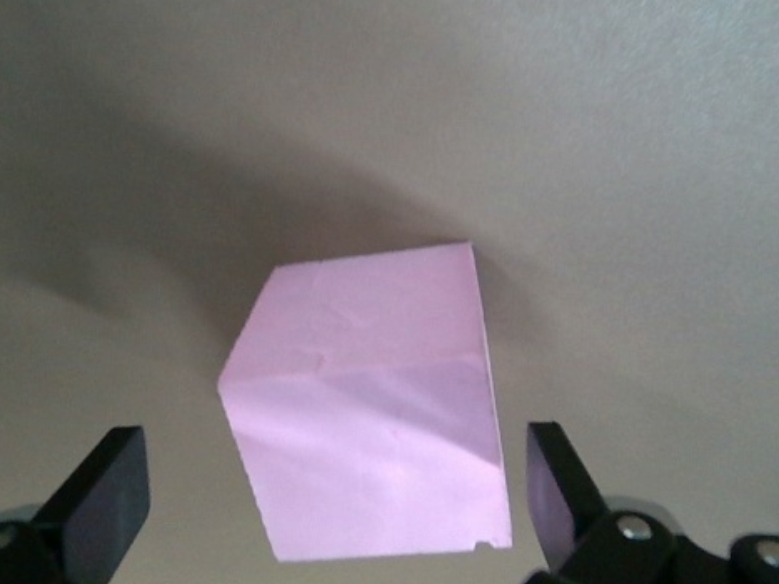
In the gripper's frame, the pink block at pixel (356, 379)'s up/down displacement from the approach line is 2 centimetres up.
